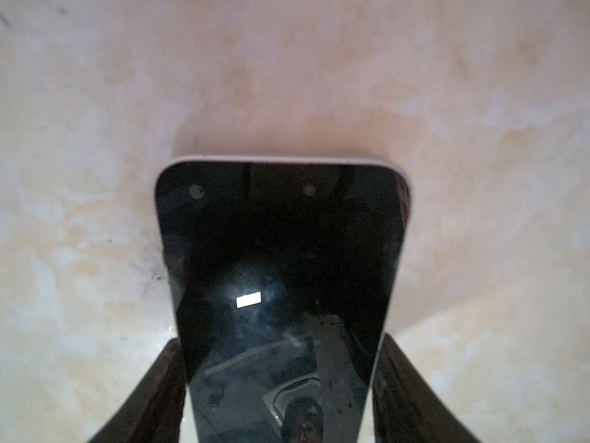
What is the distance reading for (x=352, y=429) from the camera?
0.103 meters

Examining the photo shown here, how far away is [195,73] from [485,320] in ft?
0.423

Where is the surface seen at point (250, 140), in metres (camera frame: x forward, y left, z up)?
(0.072, 0.013, 0.022)

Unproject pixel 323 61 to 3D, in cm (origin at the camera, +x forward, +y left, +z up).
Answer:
(6.6, -0.7, 4.0)

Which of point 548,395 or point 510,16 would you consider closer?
point 510,16

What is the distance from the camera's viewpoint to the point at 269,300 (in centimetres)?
7.9

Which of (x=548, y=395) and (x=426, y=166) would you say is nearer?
(x=426, y=166)

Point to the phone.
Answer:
[280, 230]

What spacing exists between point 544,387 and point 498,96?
0.398 ft

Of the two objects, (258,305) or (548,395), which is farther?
(548,395)

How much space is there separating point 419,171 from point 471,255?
1.41 inches

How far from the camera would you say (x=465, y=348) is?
0.106 metres

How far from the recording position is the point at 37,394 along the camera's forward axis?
10.6 cm

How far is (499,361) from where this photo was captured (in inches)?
4.33

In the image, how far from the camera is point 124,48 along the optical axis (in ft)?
0.201

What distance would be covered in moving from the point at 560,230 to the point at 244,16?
11.6cm

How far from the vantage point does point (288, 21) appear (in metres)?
0.062

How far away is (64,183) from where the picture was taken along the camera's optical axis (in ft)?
0.239
